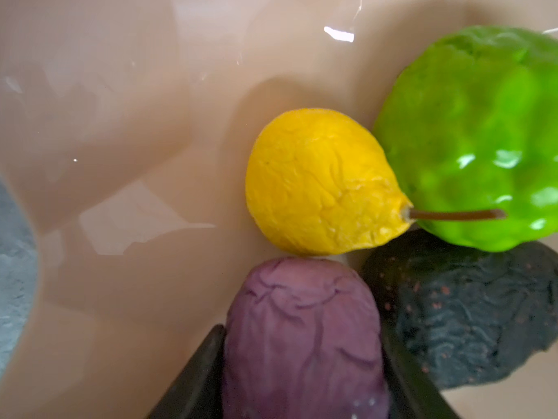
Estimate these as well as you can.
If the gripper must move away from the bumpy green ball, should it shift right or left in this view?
left

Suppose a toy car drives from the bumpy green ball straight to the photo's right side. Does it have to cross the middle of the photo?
no

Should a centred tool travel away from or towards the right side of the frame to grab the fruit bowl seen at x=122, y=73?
away from

